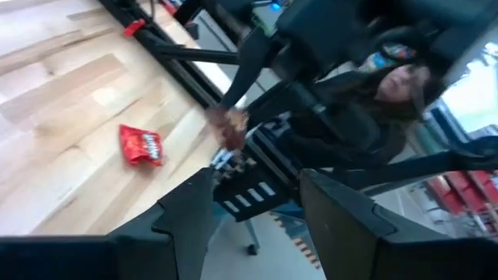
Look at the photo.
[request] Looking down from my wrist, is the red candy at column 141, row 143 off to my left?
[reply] Yes
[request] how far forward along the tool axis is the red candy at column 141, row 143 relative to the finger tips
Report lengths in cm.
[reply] 30.0
